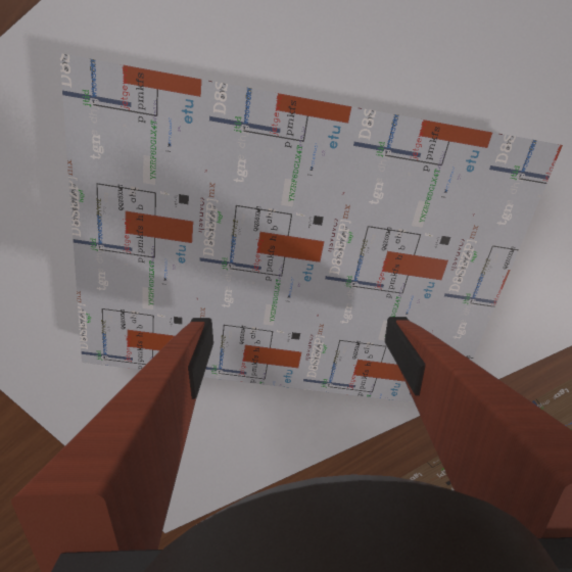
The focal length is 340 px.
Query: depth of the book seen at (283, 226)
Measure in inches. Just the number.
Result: 6.2
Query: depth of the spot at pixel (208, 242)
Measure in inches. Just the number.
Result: 6.3
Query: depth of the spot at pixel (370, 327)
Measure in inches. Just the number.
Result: 6.9
